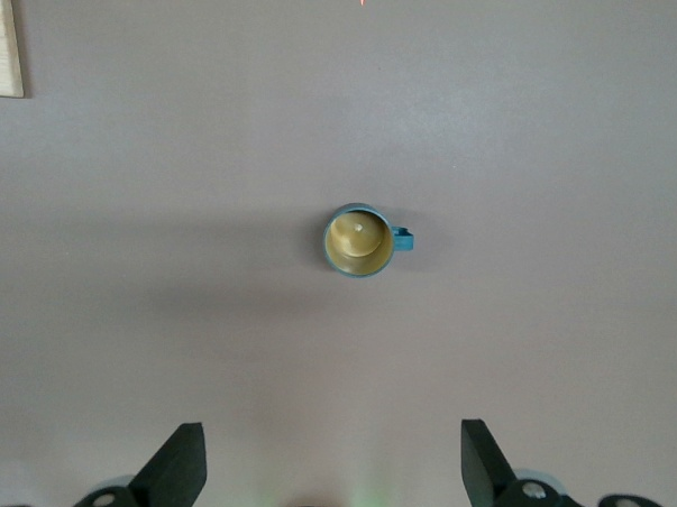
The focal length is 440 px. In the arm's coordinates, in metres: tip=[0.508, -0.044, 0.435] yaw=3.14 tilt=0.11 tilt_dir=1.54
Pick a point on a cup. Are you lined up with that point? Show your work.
Cup: at (359, 240)
Spot straight below the gripper: (351, 242)
Gap right in the image ≈ 0.011 m
Gap up in the image ≈ 0.003 m
Image right, in the arm's axes = (cos(yaw), sin(yaw)) = (cos(3.14), sin(3.14)) = (-1.000, 0.002)
Image up, in the arm's axes = (-sin(yaw), cos(yaw)) = (-0.002, -1.000)
Move = gap right * image right + gap up * image up = 0.011 * (-1.000, 0.002) + 0.003 * (-0.002, -1.000) = (-0.011, -0.003) m
Target = tip + move = (0.508, -0.044) + (-0.011, -0.003) = (0.497, -0.047) m
Length of the move = sqrt((-0.011)^2 + (-0.003)^2) = 0.011 m
Lined up (within 0.02 m)? 0.011 < 0.02, so yes
